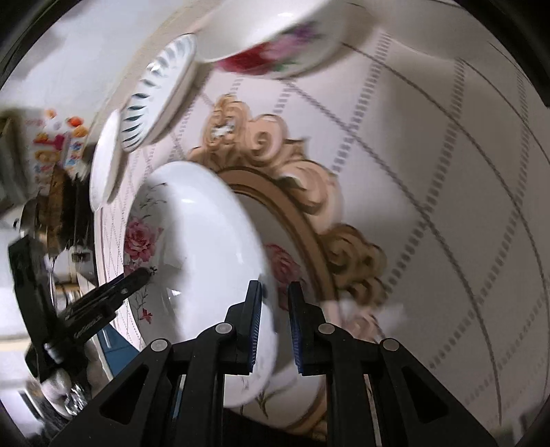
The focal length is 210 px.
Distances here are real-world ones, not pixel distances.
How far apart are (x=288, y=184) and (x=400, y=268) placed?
84 mm

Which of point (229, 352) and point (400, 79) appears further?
point (400, 79)

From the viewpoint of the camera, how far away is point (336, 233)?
0.119 metres

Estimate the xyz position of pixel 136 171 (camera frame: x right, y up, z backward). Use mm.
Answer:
(-199, 91, -254)

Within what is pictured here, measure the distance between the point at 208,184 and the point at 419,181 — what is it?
12.7 cm

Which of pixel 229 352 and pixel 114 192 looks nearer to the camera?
pixel 229 352

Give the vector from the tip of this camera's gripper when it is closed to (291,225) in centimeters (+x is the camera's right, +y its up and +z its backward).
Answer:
(1.0, 4.1, -0.4)

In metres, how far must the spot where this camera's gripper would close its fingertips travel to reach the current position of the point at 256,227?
0.046

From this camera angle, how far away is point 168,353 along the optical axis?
0.062 m

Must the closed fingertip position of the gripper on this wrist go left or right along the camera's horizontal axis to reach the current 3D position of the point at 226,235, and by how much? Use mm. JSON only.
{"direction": "left", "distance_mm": 33}

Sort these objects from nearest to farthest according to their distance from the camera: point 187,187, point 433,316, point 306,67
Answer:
point 433,316 < point 306,67 < point 187,187

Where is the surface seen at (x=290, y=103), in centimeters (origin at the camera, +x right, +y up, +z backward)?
(1.2, 9.2, -13.1)

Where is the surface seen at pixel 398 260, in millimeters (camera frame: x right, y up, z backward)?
(68, -14, -100)

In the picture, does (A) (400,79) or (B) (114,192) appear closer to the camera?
(A) (400,79)

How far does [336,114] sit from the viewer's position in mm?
115

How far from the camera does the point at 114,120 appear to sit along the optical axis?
1.008 feet

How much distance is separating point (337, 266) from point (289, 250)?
0.105 ft

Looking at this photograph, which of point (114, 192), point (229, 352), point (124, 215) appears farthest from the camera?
point (114, 192)

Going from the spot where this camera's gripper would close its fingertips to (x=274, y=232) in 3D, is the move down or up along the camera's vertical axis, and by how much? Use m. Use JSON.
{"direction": "up", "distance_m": 0.037}

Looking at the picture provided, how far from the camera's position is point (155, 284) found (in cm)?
18.6

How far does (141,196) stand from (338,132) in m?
0.173

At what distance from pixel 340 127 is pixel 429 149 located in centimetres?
5.5

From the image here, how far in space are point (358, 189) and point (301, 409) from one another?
0.557ft

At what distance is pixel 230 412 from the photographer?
17.1 centimetres

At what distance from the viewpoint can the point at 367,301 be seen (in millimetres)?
109

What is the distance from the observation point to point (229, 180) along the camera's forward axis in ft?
0.518

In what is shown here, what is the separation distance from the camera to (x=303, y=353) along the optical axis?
0.067 metres
